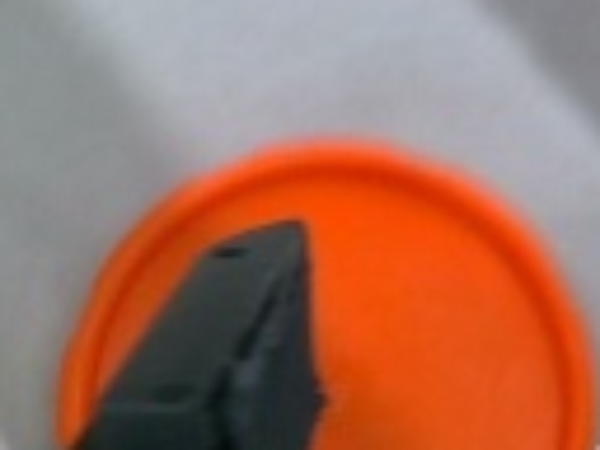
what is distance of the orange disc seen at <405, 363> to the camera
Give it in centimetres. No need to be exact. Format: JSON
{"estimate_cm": 30}
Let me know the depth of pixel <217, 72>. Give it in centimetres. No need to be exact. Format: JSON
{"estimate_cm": 35}
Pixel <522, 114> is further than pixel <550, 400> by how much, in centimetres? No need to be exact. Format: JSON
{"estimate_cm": 5}
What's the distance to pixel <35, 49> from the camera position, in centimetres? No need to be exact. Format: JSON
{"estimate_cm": 34}
